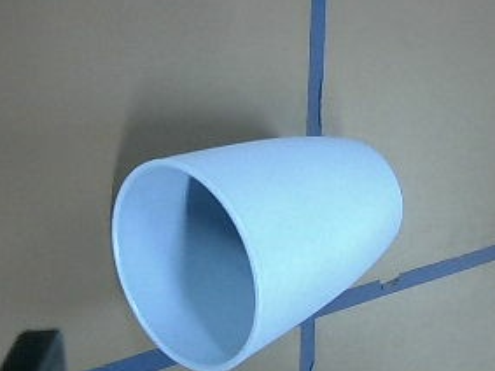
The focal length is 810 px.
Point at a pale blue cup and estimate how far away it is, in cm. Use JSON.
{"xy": [191, 263], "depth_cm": 32.0}
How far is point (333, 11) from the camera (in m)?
0.388
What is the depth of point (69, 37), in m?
0.293
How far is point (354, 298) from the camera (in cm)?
41.5
